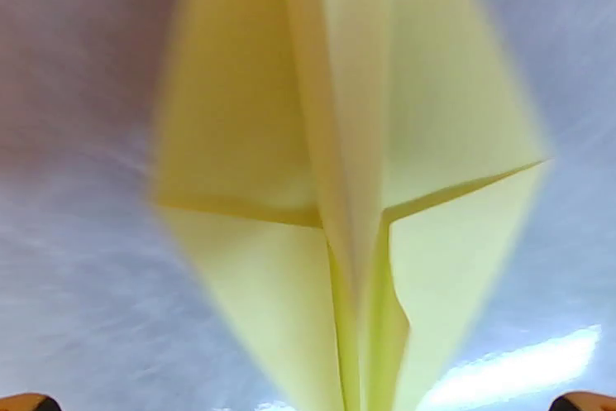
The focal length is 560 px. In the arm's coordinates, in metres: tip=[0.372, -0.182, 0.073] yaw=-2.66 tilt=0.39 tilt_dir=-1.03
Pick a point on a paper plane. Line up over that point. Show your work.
Paper plane: at (340, 105)
Going straight down, the gripper lands at: (265, 282)
Error right in the picture: about 0.022 m
Error up in the picture: about 0.054 m
Picture right, in the arm's axes = (cos(yaw), sin(yaw)) = (cos(-2.66), sin(-2.66)) = (-0.886, -0.463)
Picture up, in the arm's axes = (-sin(yaw), cos(yaw)) = (0.463, -0.886)
Move = error right * picture right + error up * picture up = 0.022 * (-0.886, -0.463) + 0.054 * (0.463, -0.886) = (0.006, -0.058) m
New position = tip + move = (0.372, -0.182) + (0.006, -0.058) = (0.378, -0.240) m
Length of the move = sqrt(0.006^2 + (-0.058)^2) = 0.058 m
Lined up already (within 0.02 m)? 0.058 >= 0.02, so no
